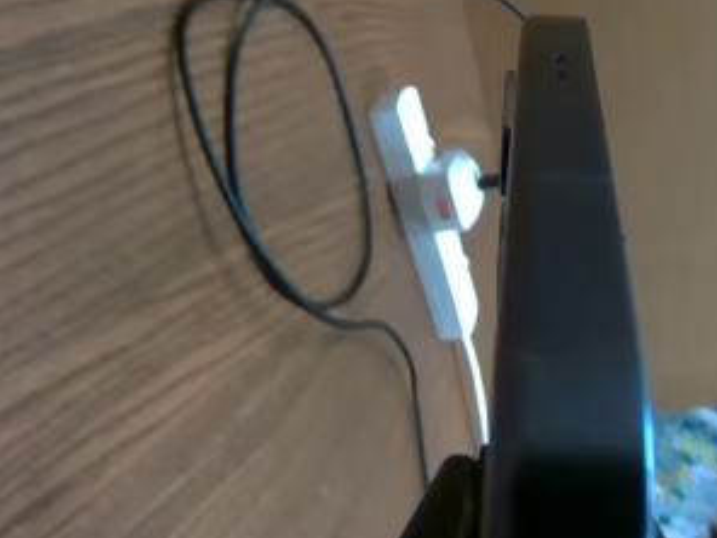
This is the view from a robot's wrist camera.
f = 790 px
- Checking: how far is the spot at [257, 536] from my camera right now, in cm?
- 37.3 centimetres
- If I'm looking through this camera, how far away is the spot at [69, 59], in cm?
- 30.1 centimetres
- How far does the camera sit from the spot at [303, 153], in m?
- 0.467 metres
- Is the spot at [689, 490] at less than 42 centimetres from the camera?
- No
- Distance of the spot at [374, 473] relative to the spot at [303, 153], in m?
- 0.197 metres
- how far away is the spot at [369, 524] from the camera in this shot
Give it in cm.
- 48.1 centimetres
